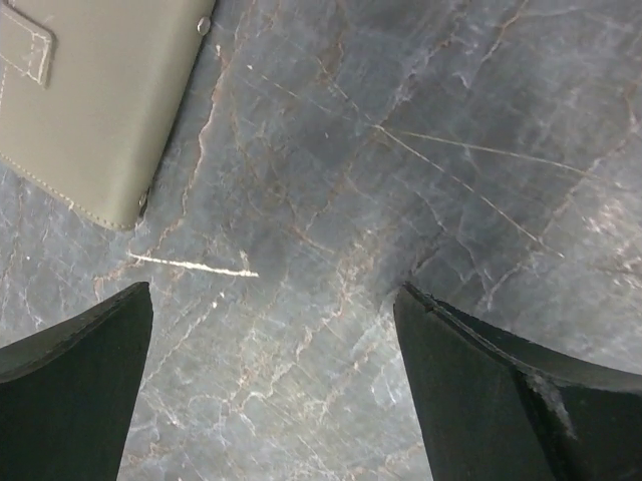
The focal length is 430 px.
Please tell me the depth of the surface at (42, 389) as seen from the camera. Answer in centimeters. 7.4 centimeters
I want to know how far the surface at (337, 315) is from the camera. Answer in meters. 0.168 meters
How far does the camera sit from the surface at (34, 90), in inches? 6.2 inches
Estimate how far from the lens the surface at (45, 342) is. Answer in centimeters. 8.7 centimeters
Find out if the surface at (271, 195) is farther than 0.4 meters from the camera No
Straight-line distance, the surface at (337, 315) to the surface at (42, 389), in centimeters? 11.0 centimeters
